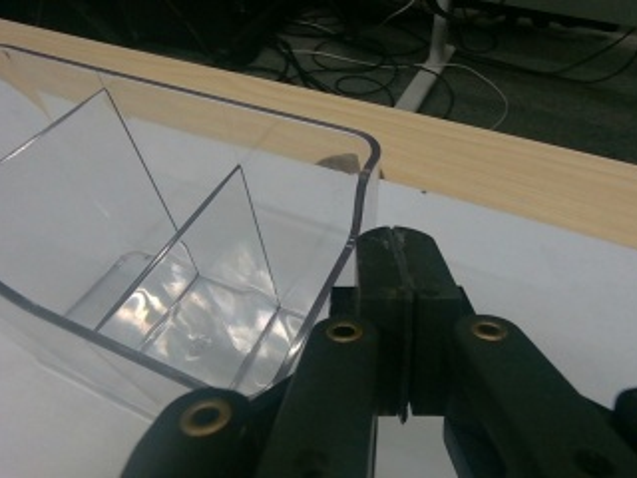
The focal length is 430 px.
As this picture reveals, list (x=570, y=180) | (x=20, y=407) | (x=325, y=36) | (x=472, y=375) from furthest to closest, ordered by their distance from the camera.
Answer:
(x=325, y=36), (x=570, y=180), (x=20, y=407), (x=472, y=375)

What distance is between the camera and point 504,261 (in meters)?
0.193

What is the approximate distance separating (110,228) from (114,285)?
0.107ft

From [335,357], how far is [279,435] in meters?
0.016

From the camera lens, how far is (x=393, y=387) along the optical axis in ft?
0.265

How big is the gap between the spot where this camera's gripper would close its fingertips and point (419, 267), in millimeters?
24

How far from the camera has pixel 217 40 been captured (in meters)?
1.457

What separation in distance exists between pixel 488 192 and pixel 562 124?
1258mm

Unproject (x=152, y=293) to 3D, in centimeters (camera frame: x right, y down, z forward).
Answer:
(-7.4, 2.5, 20.1)

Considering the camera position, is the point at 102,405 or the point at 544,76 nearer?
the point at 102,405

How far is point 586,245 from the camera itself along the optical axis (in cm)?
19.4

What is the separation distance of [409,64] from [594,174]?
4.595ft

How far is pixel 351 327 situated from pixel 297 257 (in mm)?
132

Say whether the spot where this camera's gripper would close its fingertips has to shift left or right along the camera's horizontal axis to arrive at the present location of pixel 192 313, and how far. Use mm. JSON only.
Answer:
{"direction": "left", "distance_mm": 72}

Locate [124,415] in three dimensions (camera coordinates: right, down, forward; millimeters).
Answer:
(-72, 66, 166)

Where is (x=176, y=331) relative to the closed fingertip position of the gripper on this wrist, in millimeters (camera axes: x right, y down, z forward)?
(-78, 33, 77)

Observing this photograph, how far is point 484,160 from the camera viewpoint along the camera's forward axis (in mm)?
272

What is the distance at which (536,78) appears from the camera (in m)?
1.435

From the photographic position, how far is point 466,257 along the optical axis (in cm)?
19.6

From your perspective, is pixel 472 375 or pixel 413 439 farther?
pixel 413 439

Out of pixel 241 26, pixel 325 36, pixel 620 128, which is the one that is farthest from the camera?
pixel 325 36

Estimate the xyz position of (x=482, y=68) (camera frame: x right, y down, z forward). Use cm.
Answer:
(58.7, -60.7, 149.3)

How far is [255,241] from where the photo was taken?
21.0 cm

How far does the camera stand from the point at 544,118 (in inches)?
51.23

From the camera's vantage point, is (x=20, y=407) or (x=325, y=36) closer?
(x=20, y=407)

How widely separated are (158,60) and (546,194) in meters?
0.326

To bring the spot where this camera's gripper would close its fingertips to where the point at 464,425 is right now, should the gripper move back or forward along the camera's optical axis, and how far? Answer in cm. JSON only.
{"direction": "back", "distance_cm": 4.1}
